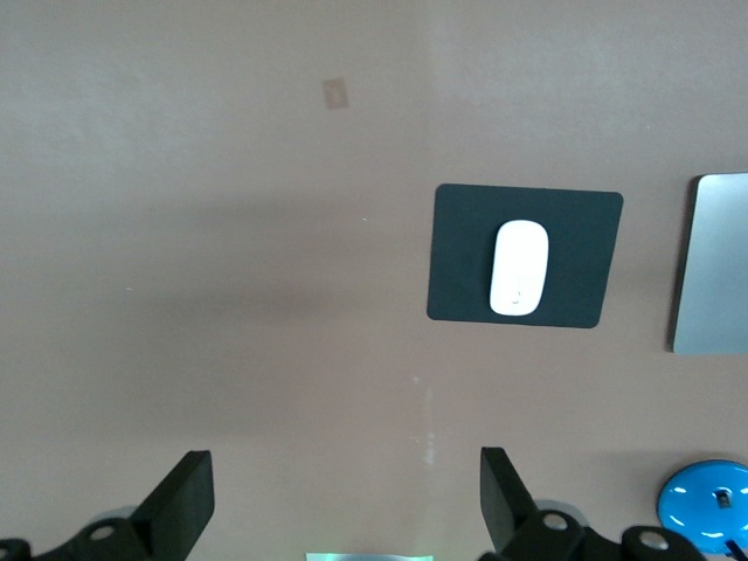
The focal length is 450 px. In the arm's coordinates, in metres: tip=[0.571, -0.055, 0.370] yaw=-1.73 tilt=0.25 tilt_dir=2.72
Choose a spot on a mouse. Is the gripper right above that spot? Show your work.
Mouse: at (520, 254)
Where the gripper would land: (389, 232)
Offset right in the image ≈ 0.149 m
Offset up in the image ≈ -0.025 m
Image right, in the arm's axes = (cos(yaw), sin(yaw)) = (cos(-1.73), sin(-1.73)) = (-0.159, -0.987)
Image up, in the arm's axes = (-sin(yaw), cos(yaw)) = (0.987, -0.159)
Move = offset right × image right + offset up × image up = 0.149 × (-0.159, -0.987) + (-0.025) × (0.987, -0.159) = (-0.048, -0.143) m
New position = tip + move = (0.571, -0.055) + (-0.048, -0.143) = (0.523, -0.198) m
Distance to move = √((-0.048)² + (-0.143)²) = 0.151 m
Lined up (within 0.02 m)? 0.151 ≥ 0.02, so no
